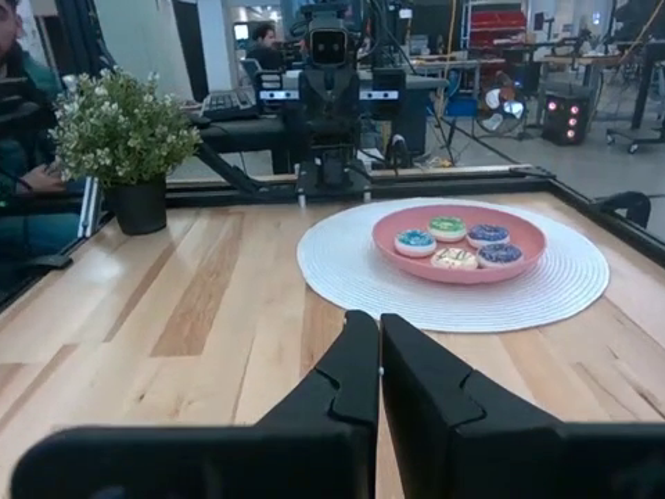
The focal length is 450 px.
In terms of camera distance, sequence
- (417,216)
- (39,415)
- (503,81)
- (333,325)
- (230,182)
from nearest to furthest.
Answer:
1. (39,415)
2. (333,325)
3. (417,216)
4. (230,182)
5. (503,81)

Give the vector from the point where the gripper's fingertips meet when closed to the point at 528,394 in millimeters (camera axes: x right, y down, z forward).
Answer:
(134, 87, 221)

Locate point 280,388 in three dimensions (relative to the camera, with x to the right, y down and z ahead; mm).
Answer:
(-40, 107, 347)

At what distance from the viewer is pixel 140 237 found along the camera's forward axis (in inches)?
24.87

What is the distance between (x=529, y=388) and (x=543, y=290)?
0.499 feet

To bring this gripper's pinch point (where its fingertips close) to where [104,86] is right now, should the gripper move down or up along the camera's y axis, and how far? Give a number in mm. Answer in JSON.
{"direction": "up", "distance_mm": 220}

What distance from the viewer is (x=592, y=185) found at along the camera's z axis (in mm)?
2980

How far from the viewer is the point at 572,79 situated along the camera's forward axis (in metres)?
3.691

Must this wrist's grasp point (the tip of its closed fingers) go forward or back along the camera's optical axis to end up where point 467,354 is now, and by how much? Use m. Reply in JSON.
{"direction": "forward", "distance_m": 0.268}

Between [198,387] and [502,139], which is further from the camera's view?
[502,139]

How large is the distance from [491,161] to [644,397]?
3.215 metres

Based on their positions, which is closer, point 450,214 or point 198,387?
point 198,387

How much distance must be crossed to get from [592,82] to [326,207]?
378.8 centimetres

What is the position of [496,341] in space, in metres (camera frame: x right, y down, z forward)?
(0.142, 0.080, 0.389)

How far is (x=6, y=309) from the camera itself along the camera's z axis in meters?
0.467

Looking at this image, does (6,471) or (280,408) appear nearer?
(280,408)

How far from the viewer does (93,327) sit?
0.433m

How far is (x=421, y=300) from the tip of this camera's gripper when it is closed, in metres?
0.352

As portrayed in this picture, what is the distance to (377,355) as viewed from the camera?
0.082 m

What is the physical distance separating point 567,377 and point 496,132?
12.752ft

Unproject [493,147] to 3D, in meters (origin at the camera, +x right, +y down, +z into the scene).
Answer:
(1.301, -0.819, 3.640)

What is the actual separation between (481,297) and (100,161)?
1.519 feet

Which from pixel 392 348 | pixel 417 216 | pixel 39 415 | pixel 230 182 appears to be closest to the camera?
pixel 392 348

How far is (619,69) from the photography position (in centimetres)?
370.1

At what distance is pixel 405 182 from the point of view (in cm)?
77.0

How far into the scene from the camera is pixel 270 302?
1.524ft

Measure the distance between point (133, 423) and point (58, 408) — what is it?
0.065m
